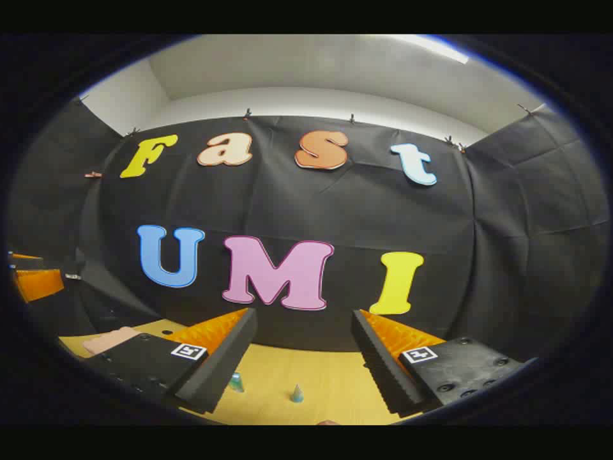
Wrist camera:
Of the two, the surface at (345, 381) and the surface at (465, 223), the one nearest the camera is the surface at (345, 381).
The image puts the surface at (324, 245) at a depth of 0.633 meters.
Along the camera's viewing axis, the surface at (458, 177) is 0.635 meters out.
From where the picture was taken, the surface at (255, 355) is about 0.626 meters away.
